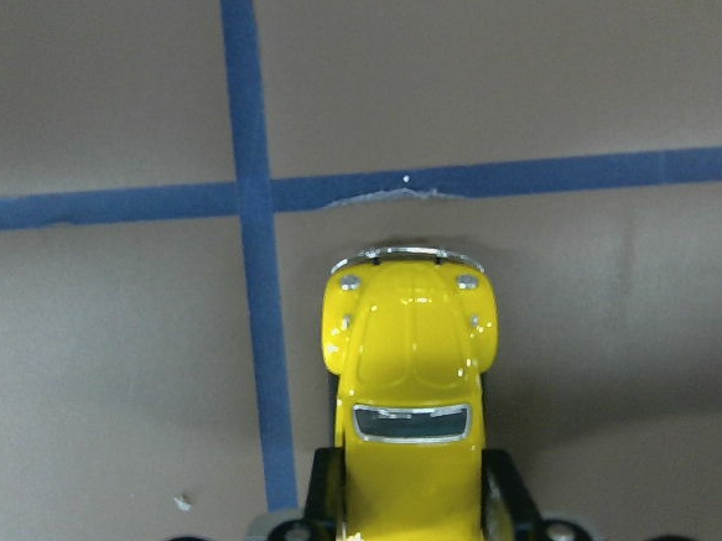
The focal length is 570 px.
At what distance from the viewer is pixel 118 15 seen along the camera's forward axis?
166mm

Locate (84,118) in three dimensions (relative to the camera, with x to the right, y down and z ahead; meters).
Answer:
(-0.081, -0.045, 0.170)

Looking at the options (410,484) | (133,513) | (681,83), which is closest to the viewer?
(410,484)

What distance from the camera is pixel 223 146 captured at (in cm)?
17.0

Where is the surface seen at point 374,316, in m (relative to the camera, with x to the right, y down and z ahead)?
(0.003, 0.012, 0.147)

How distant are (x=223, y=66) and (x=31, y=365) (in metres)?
0.110

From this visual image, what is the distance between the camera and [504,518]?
0.399 feet

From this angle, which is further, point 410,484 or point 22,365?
point 22,365

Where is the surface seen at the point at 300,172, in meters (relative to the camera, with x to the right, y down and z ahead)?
(-0.018, -0.029, 0.170)

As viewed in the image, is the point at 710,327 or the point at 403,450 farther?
the point at 710,327

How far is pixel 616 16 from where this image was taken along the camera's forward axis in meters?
0.163

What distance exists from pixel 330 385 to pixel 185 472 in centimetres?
5.5

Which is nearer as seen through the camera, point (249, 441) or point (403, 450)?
point (403, 450)

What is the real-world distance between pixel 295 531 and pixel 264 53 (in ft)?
0.417

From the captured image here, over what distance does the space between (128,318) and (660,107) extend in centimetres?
17.0

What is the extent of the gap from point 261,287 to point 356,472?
6.3 centimetres

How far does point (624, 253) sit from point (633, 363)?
34mm

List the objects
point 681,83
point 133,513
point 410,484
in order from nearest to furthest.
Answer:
1. point 410,484
2. point 681,83
3. point 133,513

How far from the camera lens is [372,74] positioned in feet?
0.546

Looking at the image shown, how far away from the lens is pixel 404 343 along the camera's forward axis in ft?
0.475

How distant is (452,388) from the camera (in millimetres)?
143

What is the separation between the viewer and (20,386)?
0.593 ft

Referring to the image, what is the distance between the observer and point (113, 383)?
18.0 centimetres
